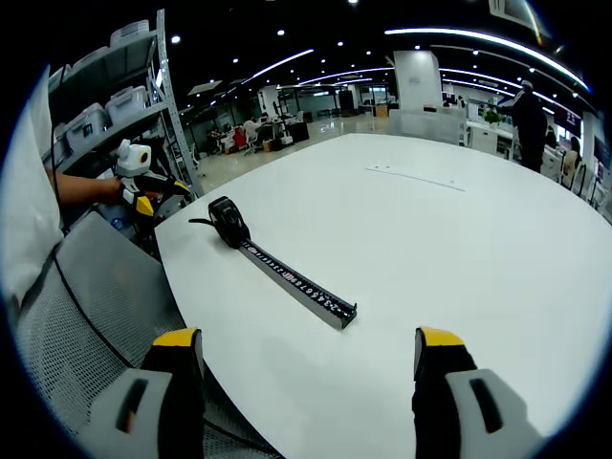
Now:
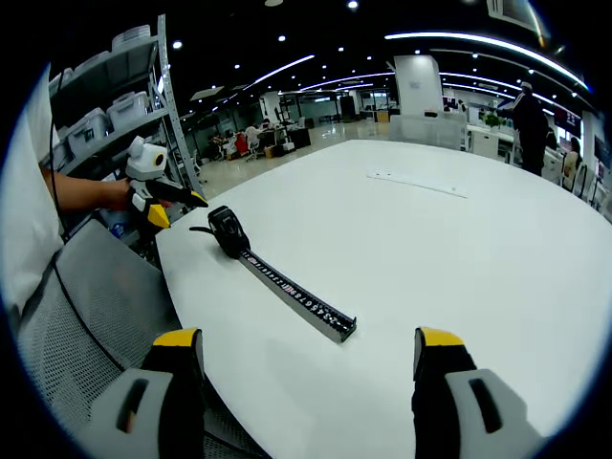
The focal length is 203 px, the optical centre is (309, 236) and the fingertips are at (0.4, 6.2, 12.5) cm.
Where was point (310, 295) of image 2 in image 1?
[310, 283]
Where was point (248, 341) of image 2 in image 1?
[248, 329]
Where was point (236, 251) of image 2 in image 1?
[236, 241]
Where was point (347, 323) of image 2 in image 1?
[348, 310]
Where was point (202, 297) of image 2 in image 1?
[202, 287]
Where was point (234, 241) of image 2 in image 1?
[235, 231]
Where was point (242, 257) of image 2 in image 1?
[242, 247]
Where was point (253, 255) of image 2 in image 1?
[254, 245]
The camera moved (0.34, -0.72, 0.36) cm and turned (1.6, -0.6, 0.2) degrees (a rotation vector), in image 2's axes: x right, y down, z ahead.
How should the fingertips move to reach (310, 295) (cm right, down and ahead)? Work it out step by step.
In image 1: (310, 283)
Lens distortion: small
With the camera's turn undone = (310, 283) rotated by (-1.6, 0.6, -0.2) degrees = (312, 289)
Parallax in y = 289 - 295 = -6 px, too small to triangulate
Estimated depth ≈ 23.9 cm
Right of the camera ≈ 0.1 cm
Down from the camera ≈ 7.2 cm
From the fingertips = (right, down, depth) - fingertips = (0.1, 7.2, 23.9) - (0.4, 6.2, 12.5) = (-0.3, 1.0, 11.4) cm
Between the fingers? no
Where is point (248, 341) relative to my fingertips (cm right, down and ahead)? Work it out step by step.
In image 1: (248, 329)
Lens distortion: too large to triangulate
Estimated depth ≈ 21.0 cm
Right of the camera ≈ -7.3 cm
Down from the camera ≈ 12.5 cm
From the fingertips = (right, down, depth) - fingertips = (-7.3, 12.5, 21.0) - (0.4, 6.2, 12.5) = (-7.7, 6.3, 8.5) cm
Between the fingers? no
